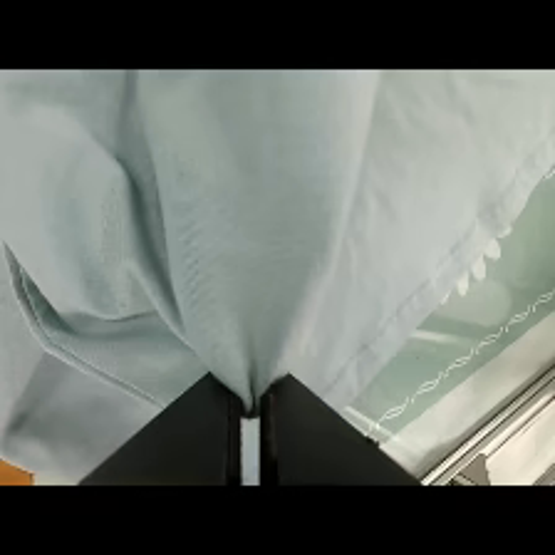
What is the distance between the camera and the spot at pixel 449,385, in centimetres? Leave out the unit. 42.9
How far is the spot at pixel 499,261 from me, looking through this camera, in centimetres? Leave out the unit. 42.4
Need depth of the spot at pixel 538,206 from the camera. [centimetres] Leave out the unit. 43.5
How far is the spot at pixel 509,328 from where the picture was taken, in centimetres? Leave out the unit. 45.2
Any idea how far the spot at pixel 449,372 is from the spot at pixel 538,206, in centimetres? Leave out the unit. 13.9
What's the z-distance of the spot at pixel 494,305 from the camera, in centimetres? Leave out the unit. 43.4
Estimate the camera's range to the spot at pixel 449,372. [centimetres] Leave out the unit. 42.5
